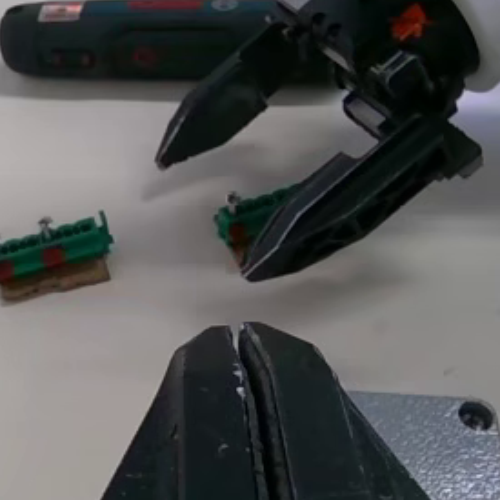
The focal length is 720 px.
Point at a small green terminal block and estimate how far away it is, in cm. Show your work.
Location: (64, 257)
Opposite edges: (41, 221), (56, 290)
Apparent size = √((56 - 41)² + (290 - 221)²) = 71 px
Actual size ≈ 2.6 cm
Depth = focal length × actual size / apparent size = 720 × 2.6 / 71 = 26.4 cm
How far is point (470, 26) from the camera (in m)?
0.22
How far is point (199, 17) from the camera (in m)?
0.32
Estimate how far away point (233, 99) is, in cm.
27.9
